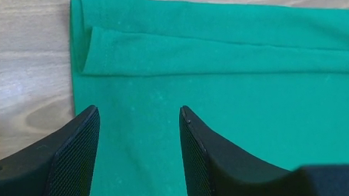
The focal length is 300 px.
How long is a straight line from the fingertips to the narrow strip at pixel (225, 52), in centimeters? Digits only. 18.8
